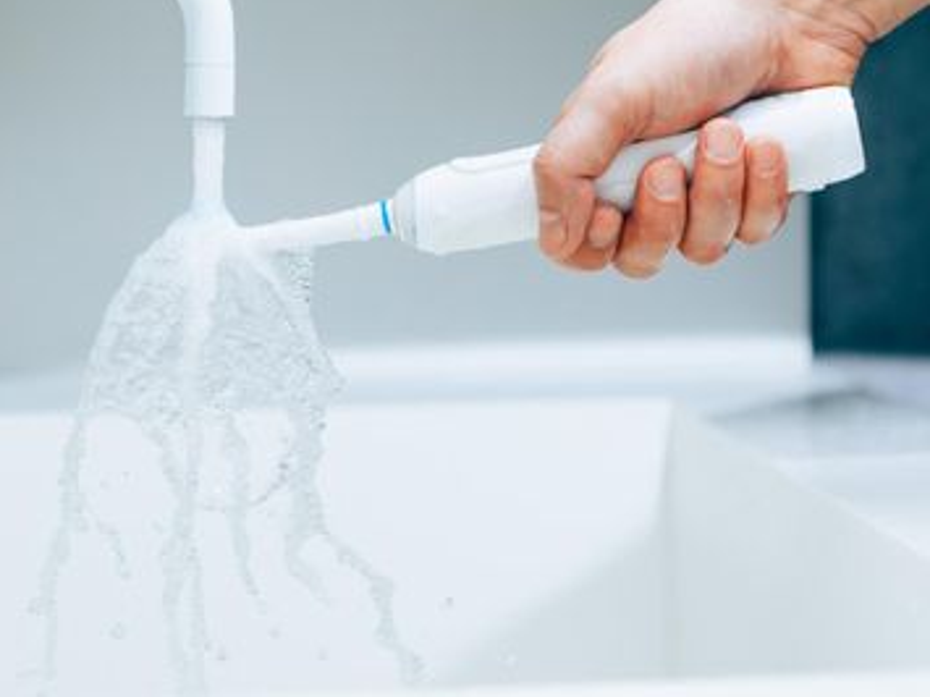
Q: For this image, determine the depth of the electric toothbrush at column 514, row 203. I need it in mm.
A: 887
Q: So is the point at column 373, row 493 further from the camera than 2000 millimetres, would you say? Return a boolean.
A: false
Q: Which lies at a shorter distance from the camera: the point at column 265, row 260 or the point at column 517, row 546?
A: point at column 265, row 260
Q: How far away does the point at column 27, row 480 sit from the point where this was shot? I need it in mm.
A: 1121
Q: Report the point-to-point distance between the electric toothbrush at column 514, row 203 and the point at column 27, row 480. I need it in mm.
A: 326
Q: Could you work out the distance between the point at column 373, row 493 and the point at column 517, row 546? I need it in mm.
A: 69
